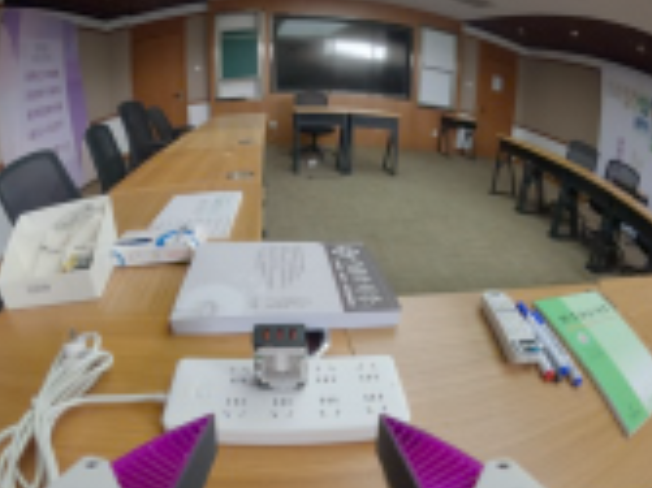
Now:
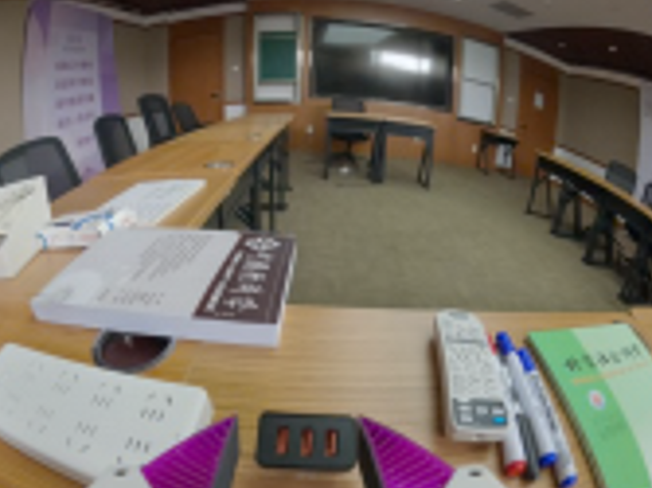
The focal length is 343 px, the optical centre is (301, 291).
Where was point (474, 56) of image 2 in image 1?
[432, 44]
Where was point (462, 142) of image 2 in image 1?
[423, 128]
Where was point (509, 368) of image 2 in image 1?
[530, 323]
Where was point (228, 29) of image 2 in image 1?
[189, 29]
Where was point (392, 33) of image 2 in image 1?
[350, 25]
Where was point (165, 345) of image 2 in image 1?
[322, 335]
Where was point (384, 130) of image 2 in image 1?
[351, 123]
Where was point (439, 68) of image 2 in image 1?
[396, 56]
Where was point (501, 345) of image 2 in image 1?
[521, 310]
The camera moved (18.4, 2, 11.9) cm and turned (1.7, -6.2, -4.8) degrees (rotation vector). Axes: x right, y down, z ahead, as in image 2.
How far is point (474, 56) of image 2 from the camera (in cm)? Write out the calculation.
Same point in image 1: (432, 44)
Lens distortion: too large to triangulate
Estimated depth ≈ 403.7 cm
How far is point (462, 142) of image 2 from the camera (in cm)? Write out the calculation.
Same point in image 1: (423, 128)
Lens distortion: too large to triangulate
Estimated depth ≈ 488.8 cm
